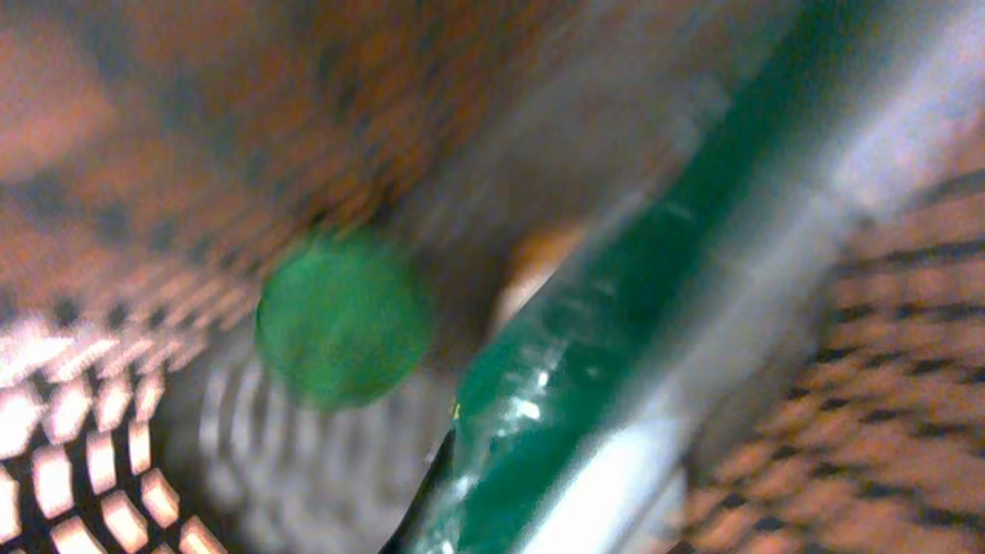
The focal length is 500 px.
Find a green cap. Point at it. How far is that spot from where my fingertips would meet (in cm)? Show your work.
Where the fingertips would meet: at (489, 454), depth ≈ 9.5 cm
Green cap: at (343, 310), depth ≈ 19.4 cm
Forward = object depth - fingertip depth = 19.4 - 9.5 = 9.9 cm
Right of the fingertips ≈ -5.7 cm
Down from the fingertips ≈ -2.1 cm
Distance = sqrt(forward^2 + right^2 + down^2) = sqrt(9.9^2 + (-5.7)^2 + (-2.1)^2) = 11.6 cm
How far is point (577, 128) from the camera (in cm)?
29.9
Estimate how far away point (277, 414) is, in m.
0.271
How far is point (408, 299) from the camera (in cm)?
20.0
